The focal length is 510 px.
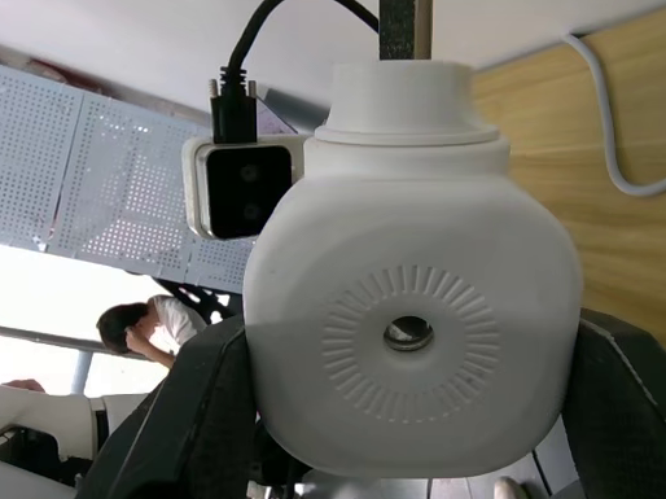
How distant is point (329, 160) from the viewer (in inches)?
3.29

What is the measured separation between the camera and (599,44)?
1.321 feet

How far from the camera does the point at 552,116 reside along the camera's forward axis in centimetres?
43.4

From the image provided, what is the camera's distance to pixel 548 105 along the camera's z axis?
1.453 ft

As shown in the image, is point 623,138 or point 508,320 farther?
point 623,138

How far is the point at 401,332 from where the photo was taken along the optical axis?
90 millimetres

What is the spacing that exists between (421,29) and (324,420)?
71mm

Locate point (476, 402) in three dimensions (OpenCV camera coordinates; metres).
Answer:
(0.025, 0.027, 0.085)

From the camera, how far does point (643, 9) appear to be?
36.5cm

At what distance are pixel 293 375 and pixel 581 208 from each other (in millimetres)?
355

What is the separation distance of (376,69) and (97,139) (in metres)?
1.413

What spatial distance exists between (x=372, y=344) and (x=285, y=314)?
0.015 meters

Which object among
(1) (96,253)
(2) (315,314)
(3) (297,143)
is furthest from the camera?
(1) (96,253)

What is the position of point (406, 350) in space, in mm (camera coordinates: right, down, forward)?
(13, 18, 88)

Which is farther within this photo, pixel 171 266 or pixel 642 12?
pixel 171 266

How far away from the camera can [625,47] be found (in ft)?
1.233

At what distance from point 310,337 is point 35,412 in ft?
0.892

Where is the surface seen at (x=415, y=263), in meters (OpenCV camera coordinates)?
(0.013, 0.002, 0.079)

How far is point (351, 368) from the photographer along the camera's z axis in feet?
0.282

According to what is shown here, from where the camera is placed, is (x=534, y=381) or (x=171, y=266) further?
(x=171, y=266)

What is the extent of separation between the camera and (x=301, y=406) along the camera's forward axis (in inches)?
3.47

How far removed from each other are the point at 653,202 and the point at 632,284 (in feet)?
0.181

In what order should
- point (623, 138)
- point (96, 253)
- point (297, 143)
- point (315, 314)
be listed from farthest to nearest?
1. point (96, 253)
2. point (623, 138)
3. point (297, 143)
4. point (315, 314)
